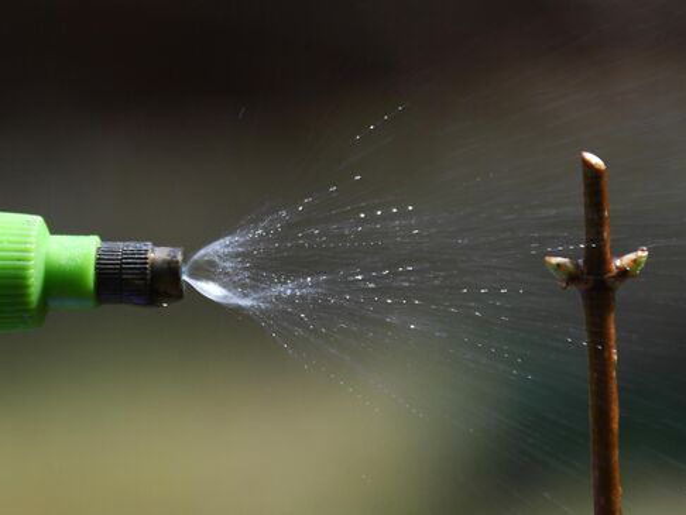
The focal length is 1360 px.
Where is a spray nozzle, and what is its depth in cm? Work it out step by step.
Pixel: (139, 274)
Endpoints: (96, 270), (181, 278)
Span in pixels = √((181 - 96)² + (278 - 270)²) = 85 px
Actual span ≈ 1.6 cm
Depth = focal length × actual span / span in pixels = 1360 × 1.6 / 85 = 25.6 cm
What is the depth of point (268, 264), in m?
0.321
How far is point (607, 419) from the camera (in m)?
0.241
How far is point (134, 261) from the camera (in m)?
0.254
